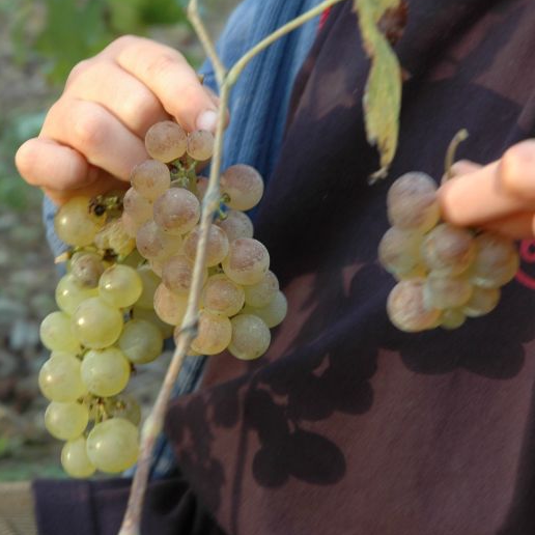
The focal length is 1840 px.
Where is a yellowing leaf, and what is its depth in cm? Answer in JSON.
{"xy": [383, 104], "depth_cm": 81.4}
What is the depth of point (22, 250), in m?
2.619
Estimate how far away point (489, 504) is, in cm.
105.3
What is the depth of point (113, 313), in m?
0.992
